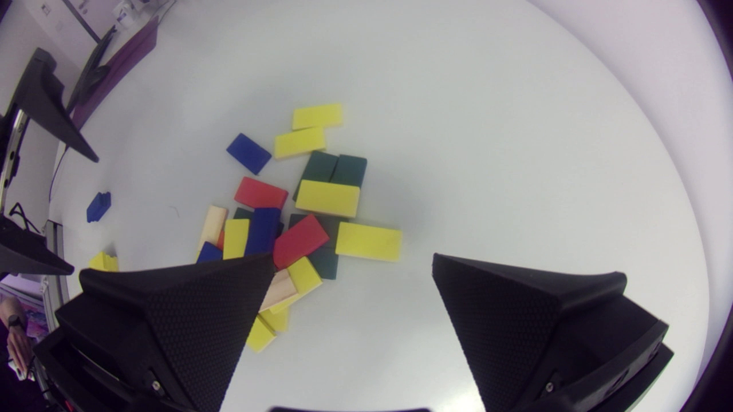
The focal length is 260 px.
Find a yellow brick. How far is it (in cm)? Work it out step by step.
Pixel: (370, 242)
Opposite edges: (337, 237), (400, 246)
Size in pixels = √((400 − 337)² + (246 − 237)²) = 64 px
True size ≈ 4.1 cm
Distance from the camera = focal length × true size / size in pixels = 260 × 4.1 / 64 = 16.7 cm
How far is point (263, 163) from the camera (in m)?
0.20
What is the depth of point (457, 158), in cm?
18.8
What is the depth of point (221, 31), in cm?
29.9
